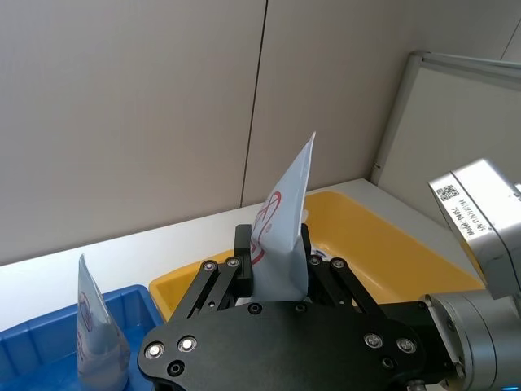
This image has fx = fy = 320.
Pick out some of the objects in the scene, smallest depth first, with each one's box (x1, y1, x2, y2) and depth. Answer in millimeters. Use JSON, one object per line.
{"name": "blue plastic bin", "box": [0, 285, 163, 391], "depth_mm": 369}
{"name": "yellow plastic bin", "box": [149, 191, 483, 320], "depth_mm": 558}

